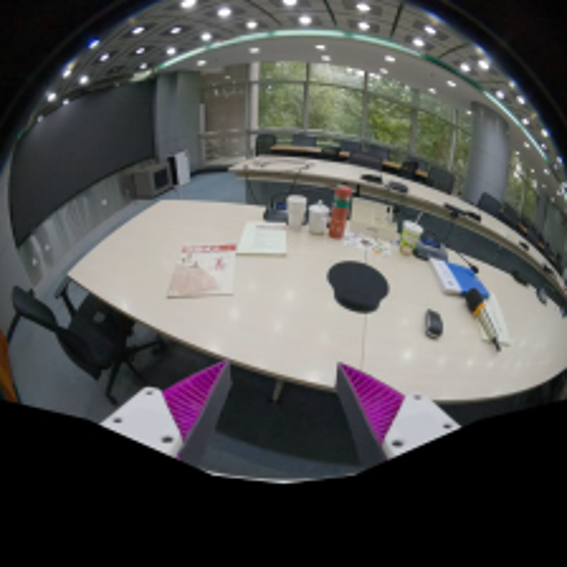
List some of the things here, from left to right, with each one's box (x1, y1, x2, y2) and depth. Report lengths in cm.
1. magazine: [167, 246, 235, 299], 71.7 cm
2. white paper notebook: [238, 220, 286, 256], 86.2 cm
3. black office chair: [256, 134, 276, 157], 374.9 cm
4. white cup: [286, 195, 306, 230], 85.2 cm
5. black office chair: [291, 134, 316, 147], 384.4 cm
6. white mug: [309, 200, 329, 235], 85.8 cm
7. black office chair: [321, 147, 342, 162], 266.5 cm
8. red bottle: [329, 185, 352, 238], 79.4 cm
9. black office chair: [347, 152, 382, 172], 246.1 cm
10. black office chair: [367, 144, 390, 162], 372.6 cm
11. black office chair: [397, 162, 418, 180], 250.4 cm
12. white cup: [400, 220, 423, 256], 76.0 cm
13. black office chair: [425, 165, 456, 195], 245.6 cm
14. blue folder: [448, 263, 489, 299], 69.8 cm

